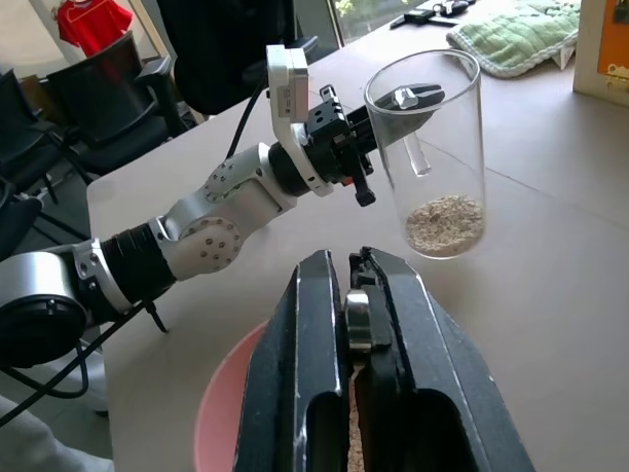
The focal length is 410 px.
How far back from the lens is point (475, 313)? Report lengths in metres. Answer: Roughly 0.285 metres.
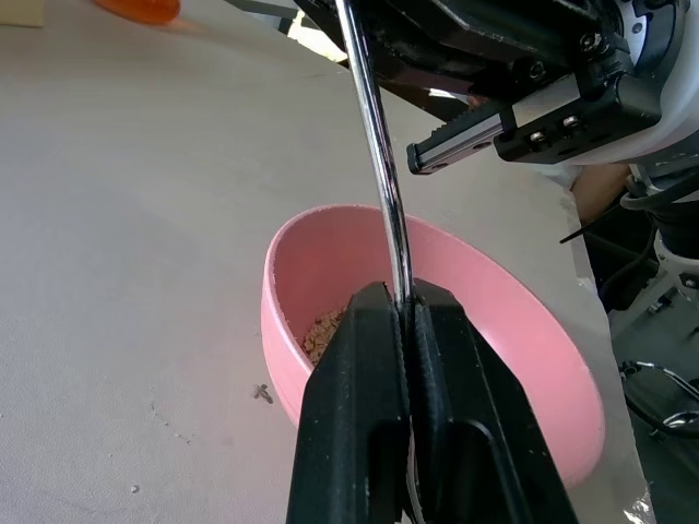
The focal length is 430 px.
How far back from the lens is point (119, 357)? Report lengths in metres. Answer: Roughly 0.158 metres.
